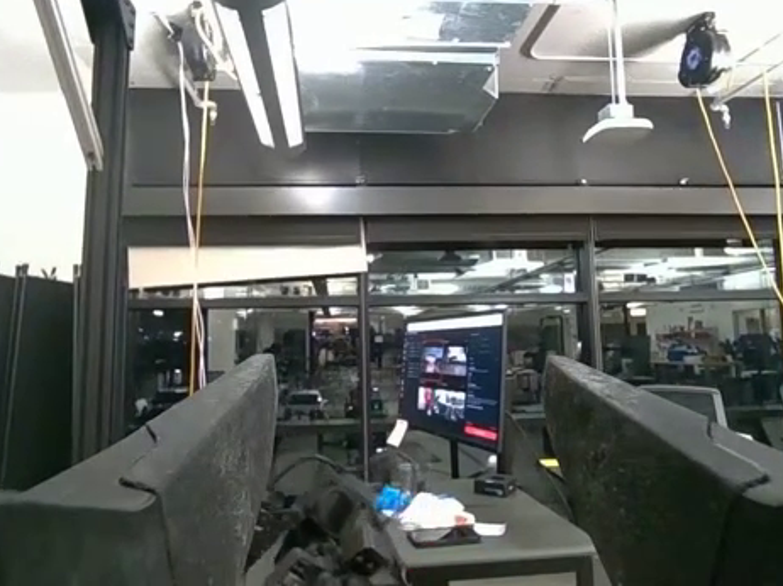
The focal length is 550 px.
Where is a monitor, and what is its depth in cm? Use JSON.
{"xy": [455, 346], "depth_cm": 140.4}
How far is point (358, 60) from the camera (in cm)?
267.0
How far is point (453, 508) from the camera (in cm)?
132.6
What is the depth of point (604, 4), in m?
2.94
